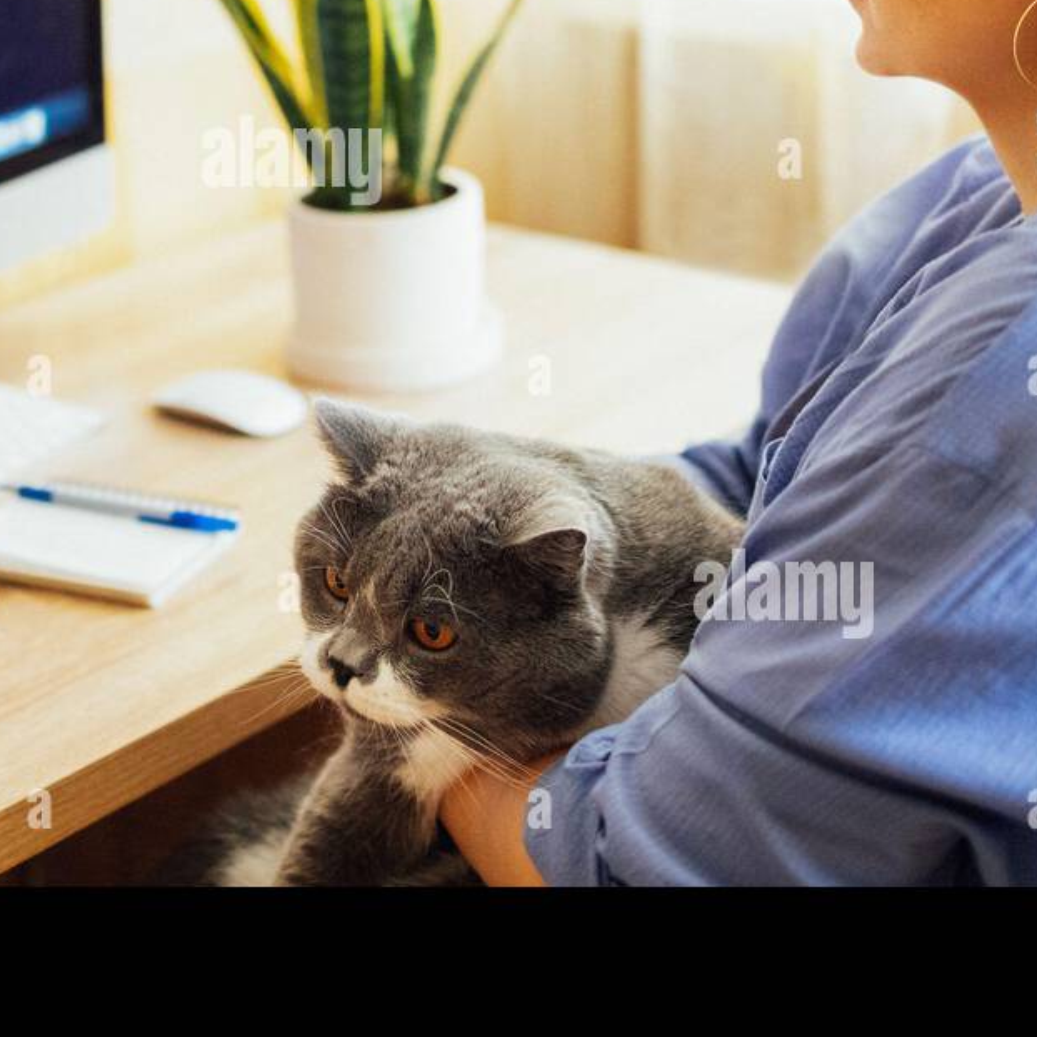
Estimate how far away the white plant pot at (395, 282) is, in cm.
166.1
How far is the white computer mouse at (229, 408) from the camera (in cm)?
159.6
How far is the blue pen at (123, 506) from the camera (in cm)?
141.2
